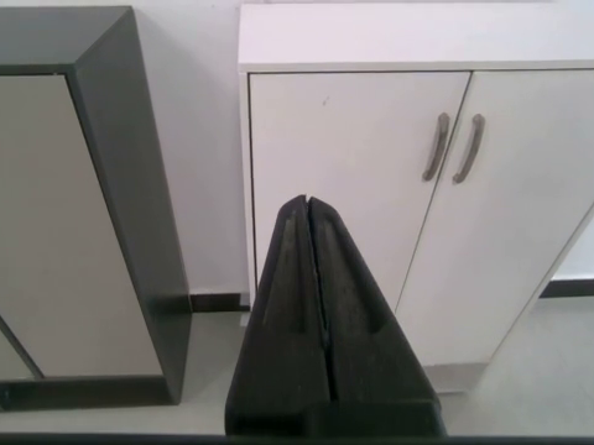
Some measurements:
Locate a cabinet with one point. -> x=462, y=186
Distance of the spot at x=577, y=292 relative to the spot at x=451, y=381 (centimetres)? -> approx 59.9 cm
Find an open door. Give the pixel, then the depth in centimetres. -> I can't answer that: there isn't an open door in the photo.
